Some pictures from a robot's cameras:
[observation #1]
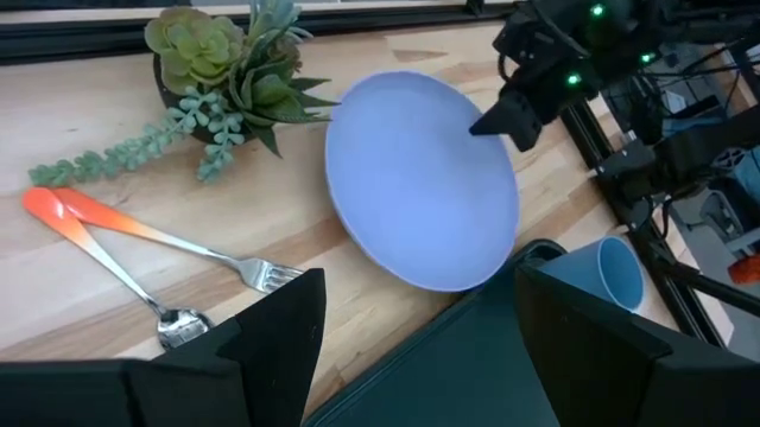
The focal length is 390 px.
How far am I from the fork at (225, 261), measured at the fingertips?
Around 24.9 centimetres.

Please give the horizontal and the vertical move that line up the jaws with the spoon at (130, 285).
Left by 19.4 centimetres, down by 8.5 centimetres.

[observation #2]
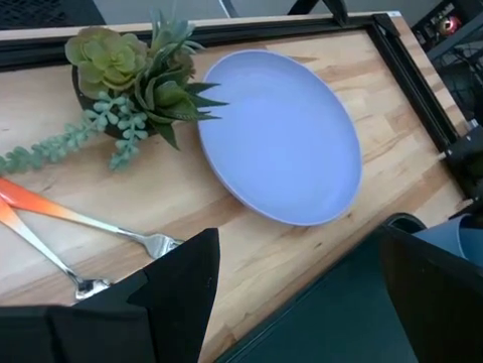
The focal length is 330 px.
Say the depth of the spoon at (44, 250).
Around 27.7 centimetres.

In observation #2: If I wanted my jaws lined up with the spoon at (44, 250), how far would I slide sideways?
Left by 20.3 centimetres.

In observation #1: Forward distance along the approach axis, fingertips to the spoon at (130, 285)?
Around 14.7 centimetres.

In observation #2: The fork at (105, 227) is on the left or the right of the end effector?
Left.

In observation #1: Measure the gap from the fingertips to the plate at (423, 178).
Around 35.2 centimetres.

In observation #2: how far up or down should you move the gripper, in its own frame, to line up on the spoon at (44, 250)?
Down by 9.2 centimetres.

